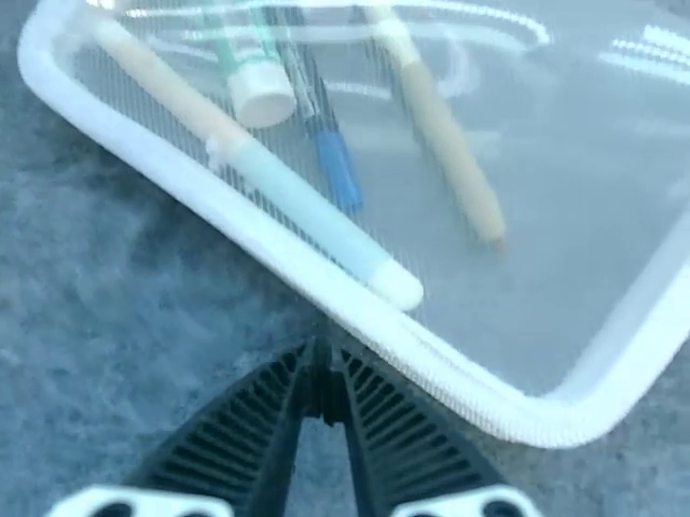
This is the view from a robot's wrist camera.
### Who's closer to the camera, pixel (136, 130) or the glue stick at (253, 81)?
Pixel (136, 130).

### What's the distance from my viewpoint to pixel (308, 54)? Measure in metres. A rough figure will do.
0.17 metres.

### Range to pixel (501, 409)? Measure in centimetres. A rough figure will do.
12 centimetres.

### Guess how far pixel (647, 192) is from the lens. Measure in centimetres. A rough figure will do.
15 centimetres.

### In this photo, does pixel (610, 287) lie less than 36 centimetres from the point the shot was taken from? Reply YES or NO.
YES.

